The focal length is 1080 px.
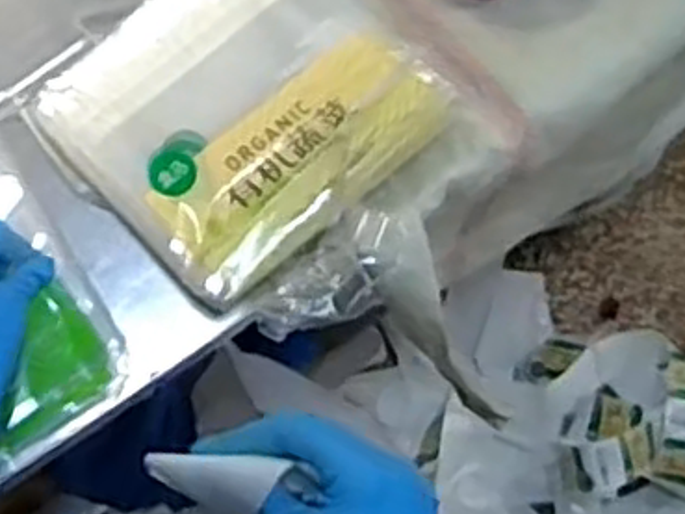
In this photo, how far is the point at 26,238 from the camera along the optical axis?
68.9 centimetres

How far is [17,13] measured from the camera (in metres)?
0.75

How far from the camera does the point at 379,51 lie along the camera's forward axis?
0.73m

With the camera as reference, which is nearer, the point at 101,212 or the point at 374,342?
the point at 101,212

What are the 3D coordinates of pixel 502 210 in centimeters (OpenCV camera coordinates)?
(12.5, -3.8, 89.4)

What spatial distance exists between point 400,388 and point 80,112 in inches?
38.68

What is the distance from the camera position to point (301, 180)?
0.69 meters

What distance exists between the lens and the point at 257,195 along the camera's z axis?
68.8cm

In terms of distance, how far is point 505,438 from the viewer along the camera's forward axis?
162.4 centimetres

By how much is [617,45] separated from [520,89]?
83 millimetres

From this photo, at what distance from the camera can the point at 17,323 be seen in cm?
63.3

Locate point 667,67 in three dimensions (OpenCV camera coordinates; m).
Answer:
(0.231, -0.138, 0.816)

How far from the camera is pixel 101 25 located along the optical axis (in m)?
0.75

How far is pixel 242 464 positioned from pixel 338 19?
34.0 centimetres

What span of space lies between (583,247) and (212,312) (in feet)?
3.75

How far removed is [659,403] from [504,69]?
99.0 centimetres

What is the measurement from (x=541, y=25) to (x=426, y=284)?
20.6 centimetres

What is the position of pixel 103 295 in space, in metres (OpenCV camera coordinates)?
(-0.156, 0.026, 0.696)

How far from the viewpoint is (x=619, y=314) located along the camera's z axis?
1.73 m
